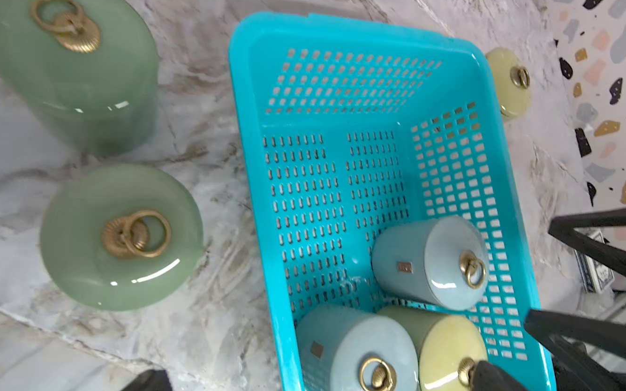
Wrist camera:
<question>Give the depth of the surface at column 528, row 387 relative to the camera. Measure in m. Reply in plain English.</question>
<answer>Looking through the camera, the surface at column 528, row 387 is about 0.296m away.</answer>
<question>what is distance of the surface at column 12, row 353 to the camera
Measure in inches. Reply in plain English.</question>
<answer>The surface at column 12, row 353 has a depth from the camera of 8.5in.</answer>
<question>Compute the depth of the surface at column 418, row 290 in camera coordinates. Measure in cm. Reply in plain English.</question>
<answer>From the lens, the surface at column 418, row 290 is about 27.6cm away.</answer>
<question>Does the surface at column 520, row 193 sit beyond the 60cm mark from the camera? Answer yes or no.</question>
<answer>no</answer>
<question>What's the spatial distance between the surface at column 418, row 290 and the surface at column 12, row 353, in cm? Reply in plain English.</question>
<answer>From the surface at column 418, row 290 to the surface at column 12, row 353 it is 30.3cm.</answer>
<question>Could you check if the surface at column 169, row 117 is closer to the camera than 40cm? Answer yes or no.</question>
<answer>yes</answer>
